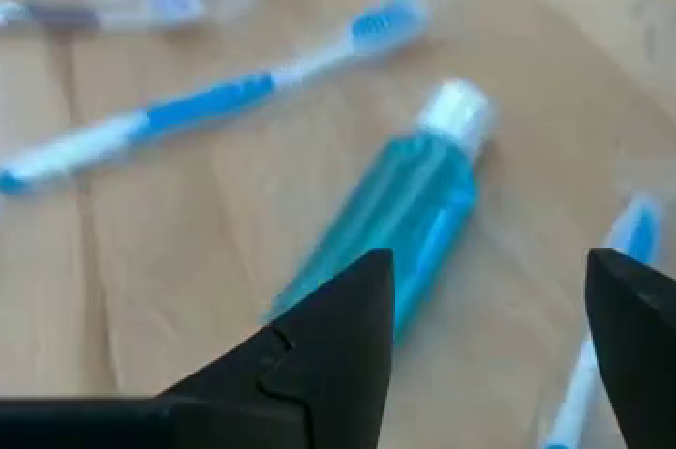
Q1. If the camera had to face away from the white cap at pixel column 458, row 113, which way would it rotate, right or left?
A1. Left

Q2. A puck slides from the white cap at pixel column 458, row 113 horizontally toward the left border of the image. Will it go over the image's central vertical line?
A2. Yes

